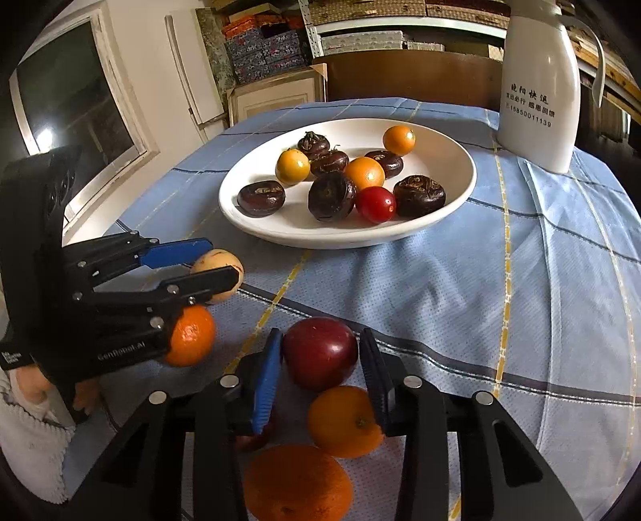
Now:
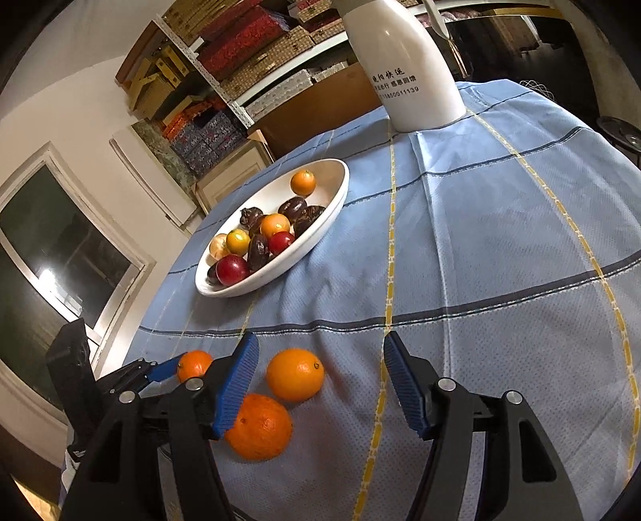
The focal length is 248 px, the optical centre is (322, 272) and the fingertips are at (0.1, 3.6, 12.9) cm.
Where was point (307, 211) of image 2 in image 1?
[422, 181]
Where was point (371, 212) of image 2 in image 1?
[483, 222]
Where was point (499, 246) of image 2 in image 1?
[593, 337]
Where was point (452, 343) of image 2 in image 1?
[546, 423]
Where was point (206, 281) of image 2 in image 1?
[232, 201]
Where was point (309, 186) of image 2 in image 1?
[408, 148]
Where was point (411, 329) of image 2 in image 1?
[518, 395]
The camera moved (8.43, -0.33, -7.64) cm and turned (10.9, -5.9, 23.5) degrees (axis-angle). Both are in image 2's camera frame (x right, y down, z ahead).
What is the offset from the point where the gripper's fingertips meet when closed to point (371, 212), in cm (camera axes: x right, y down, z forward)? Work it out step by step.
Same point in image 1: (483, 222)
Lens distortion: too large to triangulate
Depth by eye ≈ 25.2 cm
Right of the camera ≈ 5.2 cm
Down from the camera ≈ -6.4 cm
From the fingertips = (right, down, depth) − fingertips = (5.2, -6.4, 25.2) − (0.1, 3.6, 12.9) = (5.1, -10.0, 12.3) cm
Between the fingers? no
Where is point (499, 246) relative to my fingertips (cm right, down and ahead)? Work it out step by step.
Same point in image 1: (593, 337)
Lens distortion: too large to triangulate
Depth by eye ≈ 14.1 cm
Right of the camera ≈ 12.5 cm
Down from the camera ≈ -1.9 cm
From the fingertips = (right, down, depth) − fingertips = (12.5, -1.9, 14.1) − (0.1, 3.6, 12.9) = (12.4, -5.5, 1.2) cm
Between the fingers? no
